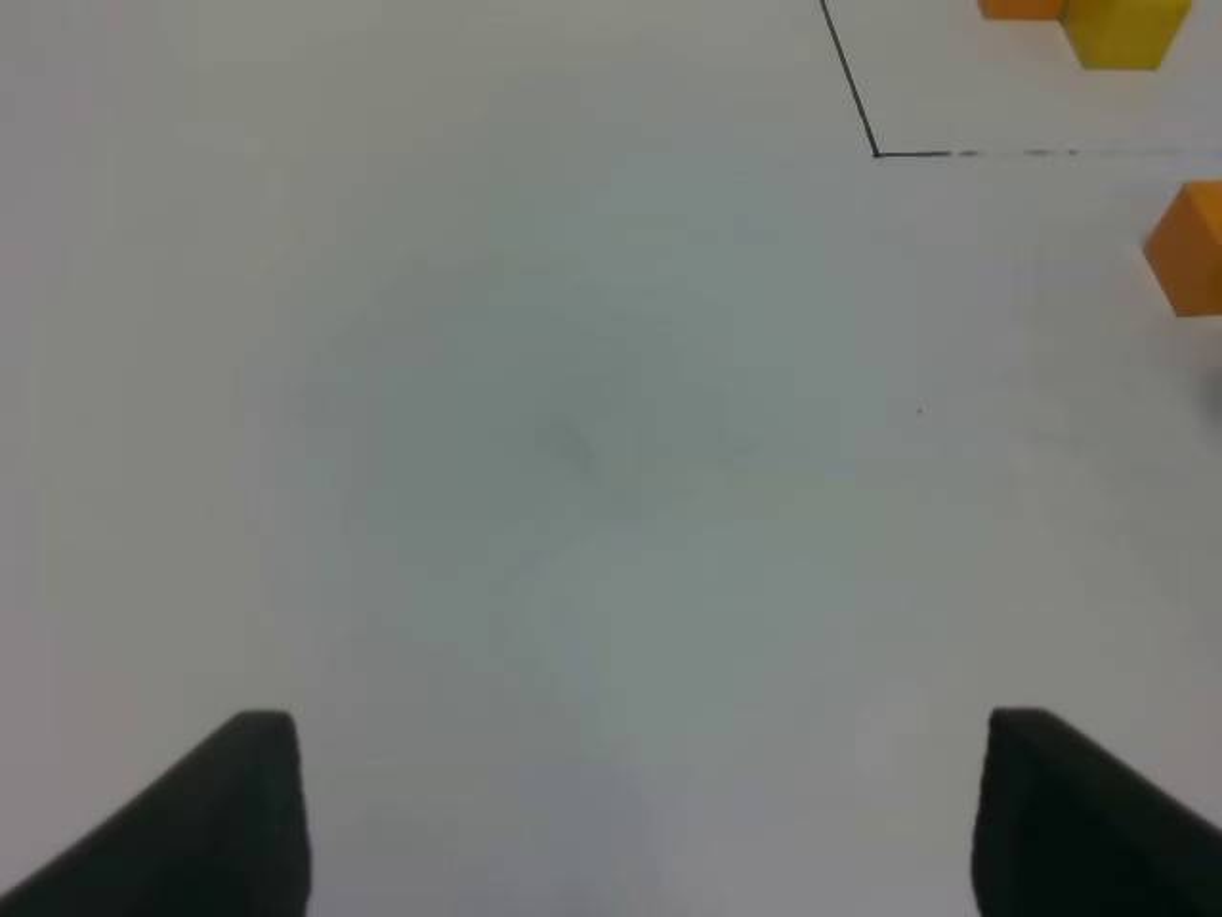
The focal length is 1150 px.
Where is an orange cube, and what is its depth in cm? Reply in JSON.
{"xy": [1188, 247], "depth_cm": 46.7}
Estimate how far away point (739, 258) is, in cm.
47.0
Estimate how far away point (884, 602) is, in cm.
38.4
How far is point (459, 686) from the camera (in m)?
0.355
